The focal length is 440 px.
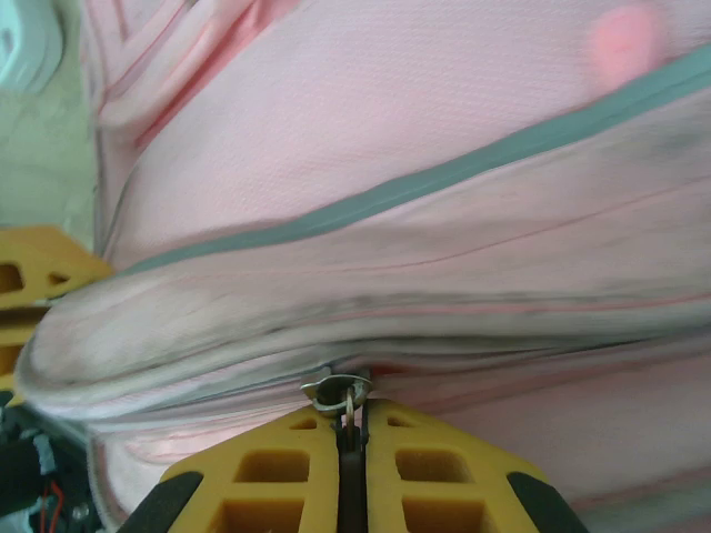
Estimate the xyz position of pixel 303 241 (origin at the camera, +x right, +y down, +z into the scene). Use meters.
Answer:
(-0.013, -0.006, 0.120)

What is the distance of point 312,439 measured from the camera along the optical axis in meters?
0.073

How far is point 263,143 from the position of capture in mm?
140

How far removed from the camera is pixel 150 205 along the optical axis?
165mm

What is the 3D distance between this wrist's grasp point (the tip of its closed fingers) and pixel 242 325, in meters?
0.033

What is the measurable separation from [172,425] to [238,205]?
0.221 feet

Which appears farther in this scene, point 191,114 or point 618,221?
point 191,114

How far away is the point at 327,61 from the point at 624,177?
88 mm

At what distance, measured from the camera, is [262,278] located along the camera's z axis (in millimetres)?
113

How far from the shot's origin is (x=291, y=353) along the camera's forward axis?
0.302 ft

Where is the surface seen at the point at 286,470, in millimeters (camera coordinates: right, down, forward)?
(-11, 34, 72)

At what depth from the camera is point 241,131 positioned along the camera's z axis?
146mm

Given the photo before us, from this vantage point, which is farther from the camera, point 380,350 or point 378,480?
point 380,350

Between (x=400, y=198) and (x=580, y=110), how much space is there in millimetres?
44

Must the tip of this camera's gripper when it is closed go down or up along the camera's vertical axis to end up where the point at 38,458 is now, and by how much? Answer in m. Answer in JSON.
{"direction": "down", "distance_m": 0.140}

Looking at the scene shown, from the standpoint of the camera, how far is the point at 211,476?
0.062m

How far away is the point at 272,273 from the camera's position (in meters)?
0.114

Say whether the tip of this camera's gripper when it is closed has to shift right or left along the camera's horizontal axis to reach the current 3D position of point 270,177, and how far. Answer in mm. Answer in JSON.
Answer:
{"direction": "left", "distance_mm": 26}

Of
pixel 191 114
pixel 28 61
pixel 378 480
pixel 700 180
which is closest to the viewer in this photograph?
pixel 378 480

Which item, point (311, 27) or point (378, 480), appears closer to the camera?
point (378, 480)

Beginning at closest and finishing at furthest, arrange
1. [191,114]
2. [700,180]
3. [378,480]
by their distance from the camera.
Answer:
[378,480] < [700,180] < [191,114]

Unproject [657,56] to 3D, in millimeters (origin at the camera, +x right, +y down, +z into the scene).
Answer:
(64, -43, 91)

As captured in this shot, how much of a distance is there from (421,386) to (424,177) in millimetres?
50

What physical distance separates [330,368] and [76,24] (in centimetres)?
50.2

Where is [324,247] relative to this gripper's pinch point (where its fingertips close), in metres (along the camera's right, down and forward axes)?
(-0.008, -0.038, 0.020)

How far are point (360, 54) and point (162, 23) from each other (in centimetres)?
10.2

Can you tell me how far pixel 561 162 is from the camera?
0.310 ft
